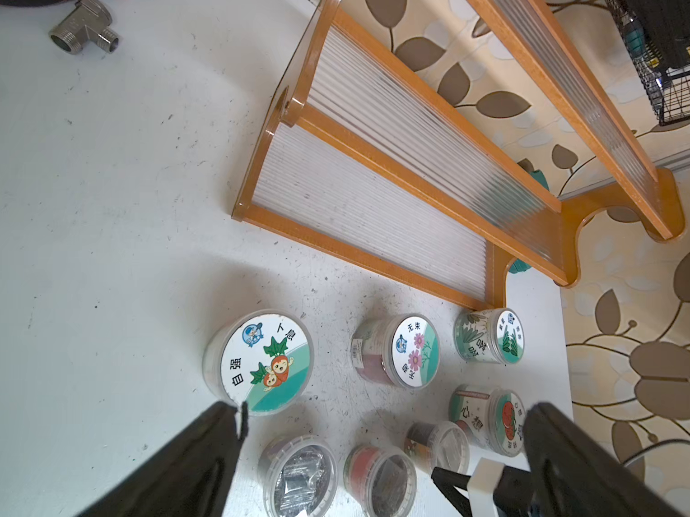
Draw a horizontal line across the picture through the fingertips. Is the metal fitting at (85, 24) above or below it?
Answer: above
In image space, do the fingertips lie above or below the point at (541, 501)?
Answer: above
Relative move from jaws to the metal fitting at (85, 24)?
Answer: 289 millimeters to the left; 136 millimeters up; 290 millimeters forward
